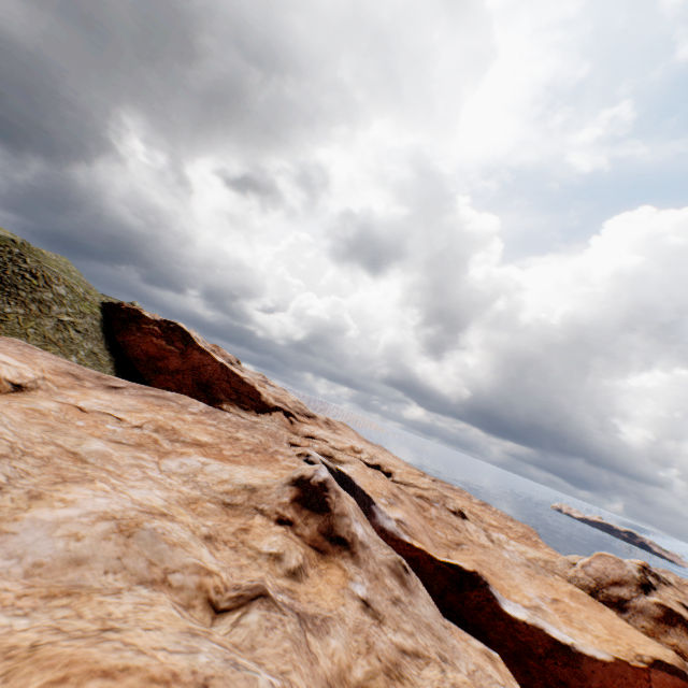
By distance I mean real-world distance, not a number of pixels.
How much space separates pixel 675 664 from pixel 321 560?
24.0 metres

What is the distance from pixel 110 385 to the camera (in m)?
27.3

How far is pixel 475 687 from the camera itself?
11383 mm

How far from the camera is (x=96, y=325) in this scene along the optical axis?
130ft

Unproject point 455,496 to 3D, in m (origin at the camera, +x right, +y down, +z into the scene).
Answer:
(18.13, 24.79, 56.06)

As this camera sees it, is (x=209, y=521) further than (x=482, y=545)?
No

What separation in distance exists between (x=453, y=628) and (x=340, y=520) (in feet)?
24.8

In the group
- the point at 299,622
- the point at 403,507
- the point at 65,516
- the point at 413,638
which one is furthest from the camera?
the point at 403,507

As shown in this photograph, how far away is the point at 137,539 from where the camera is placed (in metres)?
9.88

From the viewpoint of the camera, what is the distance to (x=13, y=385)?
19688 millimetres

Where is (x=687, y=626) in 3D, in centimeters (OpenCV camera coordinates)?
(3017, 2479, 3022)

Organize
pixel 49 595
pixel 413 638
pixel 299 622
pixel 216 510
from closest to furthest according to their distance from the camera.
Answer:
pixel 49 595 → pixel 299 622 → pixel 413 638 → pixel 216 510

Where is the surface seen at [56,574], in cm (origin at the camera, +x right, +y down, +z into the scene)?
(-660, 529, 790)

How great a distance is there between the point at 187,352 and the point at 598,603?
4649 cm

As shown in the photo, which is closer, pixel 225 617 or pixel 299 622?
pixel 225 617

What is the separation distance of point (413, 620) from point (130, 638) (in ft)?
42.3

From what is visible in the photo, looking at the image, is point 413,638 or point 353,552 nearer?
point 413,638

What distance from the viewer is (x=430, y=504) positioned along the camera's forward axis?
3369 cm

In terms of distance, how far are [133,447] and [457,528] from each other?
1122 inches

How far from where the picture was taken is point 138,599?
7.89 meters

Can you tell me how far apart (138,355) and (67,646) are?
41.3m

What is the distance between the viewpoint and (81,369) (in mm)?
27328

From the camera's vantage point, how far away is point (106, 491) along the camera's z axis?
11.8 m
